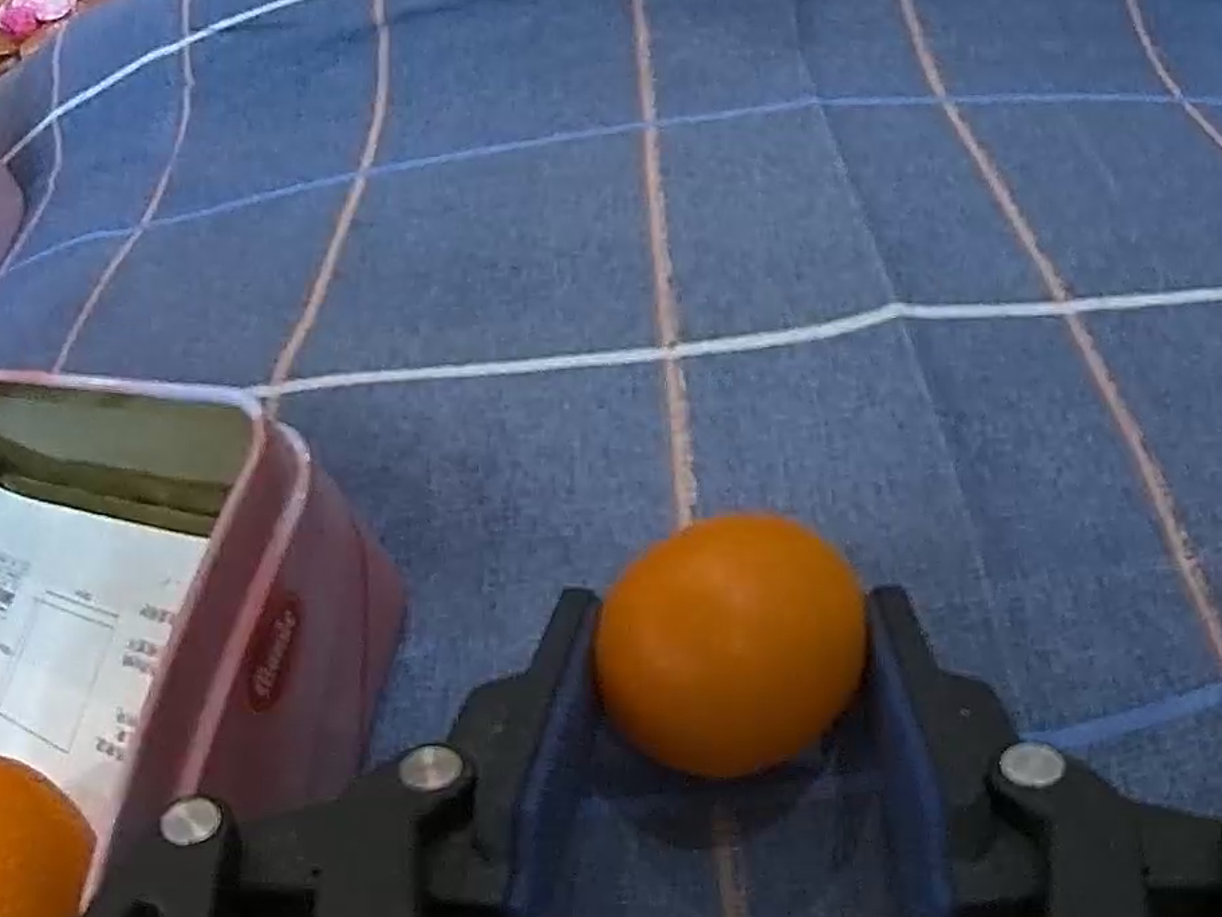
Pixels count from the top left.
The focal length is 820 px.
If a hand at the photo's centre reaches for the pink tin box at [274, 658], does it go right or left? Left.
Which border of the image, left or right, is nearer to the pink tin box at [274, 658]? Left.
